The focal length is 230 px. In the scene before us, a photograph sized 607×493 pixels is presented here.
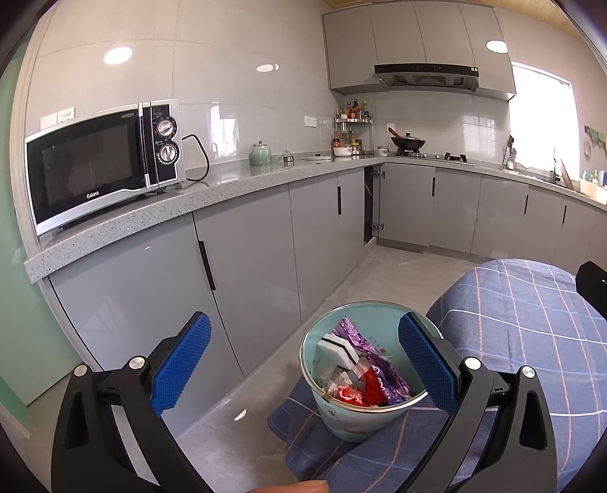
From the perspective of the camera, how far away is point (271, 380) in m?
0.848

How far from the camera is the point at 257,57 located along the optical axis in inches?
44.94

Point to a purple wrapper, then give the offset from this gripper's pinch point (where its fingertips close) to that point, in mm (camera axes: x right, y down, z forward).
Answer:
(364,341), offset (105, 124, 241)

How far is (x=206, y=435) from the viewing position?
590mm

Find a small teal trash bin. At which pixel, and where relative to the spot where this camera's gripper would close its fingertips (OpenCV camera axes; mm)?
[343, 419], offset (57, 209, 137)

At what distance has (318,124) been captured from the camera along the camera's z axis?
1.870 m

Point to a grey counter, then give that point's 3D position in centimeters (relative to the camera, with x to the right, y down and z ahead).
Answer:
[213, 190], at (-22.5, -14.7, 53.6)

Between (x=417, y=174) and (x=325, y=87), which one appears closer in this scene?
(x=417, y=174)

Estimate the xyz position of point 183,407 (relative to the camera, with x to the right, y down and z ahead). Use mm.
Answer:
(-397, 522, 563)

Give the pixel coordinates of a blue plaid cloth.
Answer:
[531, 341]

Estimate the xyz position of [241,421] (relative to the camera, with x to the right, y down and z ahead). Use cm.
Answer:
(-22.9, 63.3, 66.8)

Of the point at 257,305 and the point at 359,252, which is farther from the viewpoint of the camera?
the point at 359,252

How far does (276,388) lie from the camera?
814 millimetres

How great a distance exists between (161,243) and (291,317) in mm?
685

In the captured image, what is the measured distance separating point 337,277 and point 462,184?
1190 millimetres

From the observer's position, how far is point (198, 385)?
613 millimetres

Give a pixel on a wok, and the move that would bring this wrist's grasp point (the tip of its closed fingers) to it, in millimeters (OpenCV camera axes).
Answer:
[408, 144], offset (879, -918, 1559)

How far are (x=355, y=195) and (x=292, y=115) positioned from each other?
0.827 m

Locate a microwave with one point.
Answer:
[103,159]

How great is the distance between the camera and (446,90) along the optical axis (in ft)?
4.961

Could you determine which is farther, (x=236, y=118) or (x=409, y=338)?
(x=236, y=118)

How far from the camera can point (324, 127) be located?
1951mm

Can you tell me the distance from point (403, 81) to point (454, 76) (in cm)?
56.8
